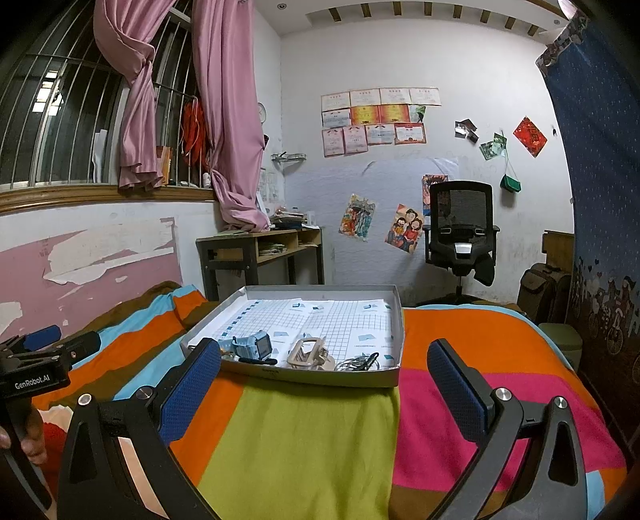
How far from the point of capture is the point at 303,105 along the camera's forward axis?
2.10 metres

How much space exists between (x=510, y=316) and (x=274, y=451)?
0.49 m

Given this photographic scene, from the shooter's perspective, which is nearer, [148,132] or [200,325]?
[200,325]

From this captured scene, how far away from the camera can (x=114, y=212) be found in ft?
2.46

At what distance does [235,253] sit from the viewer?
122.9 centimetres

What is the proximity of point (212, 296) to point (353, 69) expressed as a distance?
2.45 meters

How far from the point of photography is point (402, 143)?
1.92 m

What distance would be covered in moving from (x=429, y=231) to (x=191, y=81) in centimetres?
197.4

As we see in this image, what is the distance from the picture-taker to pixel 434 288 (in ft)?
6.80

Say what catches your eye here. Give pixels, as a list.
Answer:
- tray (394, 320)

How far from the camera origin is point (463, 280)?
1954mm

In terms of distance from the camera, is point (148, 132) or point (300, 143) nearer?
point (148, 132)

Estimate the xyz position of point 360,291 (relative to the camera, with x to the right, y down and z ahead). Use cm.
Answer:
(8.0, 4.2, 50.2)

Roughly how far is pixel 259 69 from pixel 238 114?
97.4 cm

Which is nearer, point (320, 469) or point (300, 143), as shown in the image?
point (320, 469)

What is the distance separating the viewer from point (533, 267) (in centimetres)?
108.4

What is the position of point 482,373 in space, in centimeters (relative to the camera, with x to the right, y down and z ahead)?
(22.5, 14.4, 27.0)

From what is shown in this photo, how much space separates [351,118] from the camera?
6.565 feet
